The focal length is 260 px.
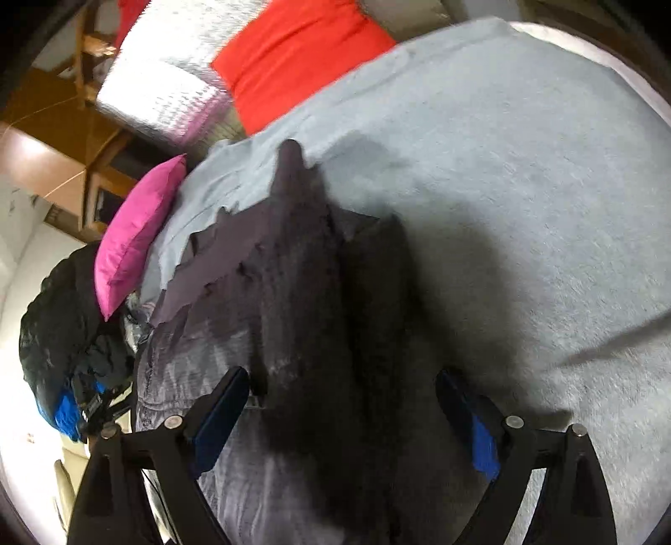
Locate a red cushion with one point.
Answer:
(293, 55)

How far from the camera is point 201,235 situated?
1.187ft

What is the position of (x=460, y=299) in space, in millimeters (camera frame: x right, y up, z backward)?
(63, -3, -124)

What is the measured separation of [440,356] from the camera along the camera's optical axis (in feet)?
0.398

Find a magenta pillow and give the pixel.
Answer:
(136,228)

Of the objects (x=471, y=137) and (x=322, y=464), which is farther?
(x=471, y=137)

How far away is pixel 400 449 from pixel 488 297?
0.292 ft

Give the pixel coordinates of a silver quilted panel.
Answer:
[164, 84]

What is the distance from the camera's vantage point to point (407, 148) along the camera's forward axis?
0.182 m

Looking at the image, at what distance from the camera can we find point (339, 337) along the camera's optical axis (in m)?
0.122

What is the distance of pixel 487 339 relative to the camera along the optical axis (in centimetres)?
10.9

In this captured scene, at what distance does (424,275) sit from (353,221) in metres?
0.060

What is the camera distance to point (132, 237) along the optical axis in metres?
0.426

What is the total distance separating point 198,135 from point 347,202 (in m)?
0.845

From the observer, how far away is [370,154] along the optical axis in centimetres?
20.5

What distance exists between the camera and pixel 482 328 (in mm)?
112

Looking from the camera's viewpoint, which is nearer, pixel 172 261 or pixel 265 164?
pixel 265 164

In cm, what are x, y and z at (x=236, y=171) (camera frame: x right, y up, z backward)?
(-18.5, 22.0, -40.4)

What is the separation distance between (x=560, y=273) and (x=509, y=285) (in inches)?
1.16

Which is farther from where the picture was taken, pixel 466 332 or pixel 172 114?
pixel 172 114
